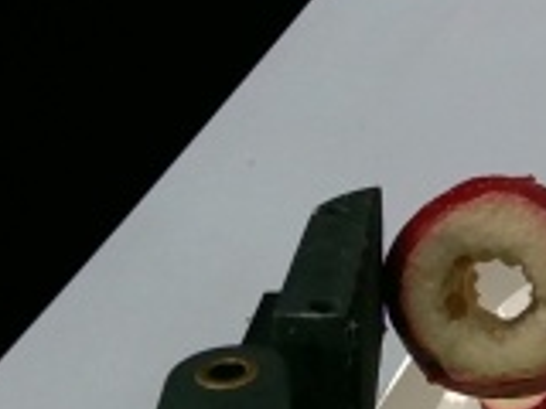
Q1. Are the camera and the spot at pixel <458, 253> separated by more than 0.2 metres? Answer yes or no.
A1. No

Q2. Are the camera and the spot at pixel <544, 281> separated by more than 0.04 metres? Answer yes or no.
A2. Yes

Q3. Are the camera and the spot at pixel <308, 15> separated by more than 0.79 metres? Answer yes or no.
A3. No

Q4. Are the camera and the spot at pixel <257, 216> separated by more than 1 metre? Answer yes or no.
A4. No

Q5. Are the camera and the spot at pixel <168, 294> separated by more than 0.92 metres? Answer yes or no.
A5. No

